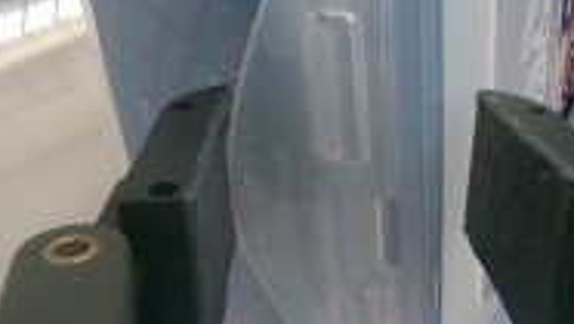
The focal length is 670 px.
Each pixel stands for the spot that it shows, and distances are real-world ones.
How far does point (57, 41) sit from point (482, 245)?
370 mm

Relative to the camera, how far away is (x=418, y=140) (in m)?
0.118

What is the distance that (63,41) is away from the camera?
1.407ft

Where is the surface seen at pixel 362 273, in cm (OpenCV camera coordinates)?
(1.6, 2.4, 14.2)

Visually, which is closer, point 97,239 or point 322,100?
point 97,239

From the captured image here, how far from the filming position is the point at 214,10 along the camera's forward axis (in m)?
0.142

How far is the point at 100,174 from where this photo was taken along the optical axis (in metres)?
0.366

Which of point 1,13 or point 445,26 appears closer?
point 445,26

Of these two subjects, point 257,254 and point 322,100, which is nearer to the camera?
point 322,100

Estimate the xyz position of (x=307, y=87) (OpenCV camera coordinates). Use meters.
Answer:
(0.004, -0.013, 0.122)

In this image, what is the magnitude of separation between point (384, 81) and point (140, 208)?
5.0cm

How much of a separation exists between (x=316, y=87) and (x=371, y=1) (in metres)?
0.021

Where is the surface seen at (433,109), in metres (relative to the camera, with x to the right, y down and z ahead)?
(0.026, -0.009, 0.118)

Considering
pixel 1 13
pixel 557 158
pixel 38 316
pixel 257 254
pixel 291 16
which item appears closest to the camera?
pixel 38 316

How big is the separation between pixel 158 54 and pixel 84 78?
270 mm

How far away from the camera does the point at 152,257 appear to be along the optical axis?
0.278 feet

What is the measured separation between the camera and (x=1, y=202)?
13.05 inches

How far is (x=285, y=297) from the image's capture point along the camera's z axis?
160mm

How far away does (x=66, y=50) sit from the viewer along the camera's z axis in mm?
424

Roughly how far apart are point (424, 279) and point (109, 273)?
8.0cm

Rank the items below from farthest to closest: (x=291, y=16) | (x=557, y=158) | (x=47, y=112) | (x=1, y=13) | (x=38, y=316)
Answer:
(x=1, y=13) → (x=47, y=112) → (x=291, y=16) → (x=557, y=158) → (x=38, y=316)

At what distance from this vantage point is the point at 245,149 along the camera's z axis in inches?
5.53

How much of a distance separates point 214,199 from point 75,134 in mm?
303
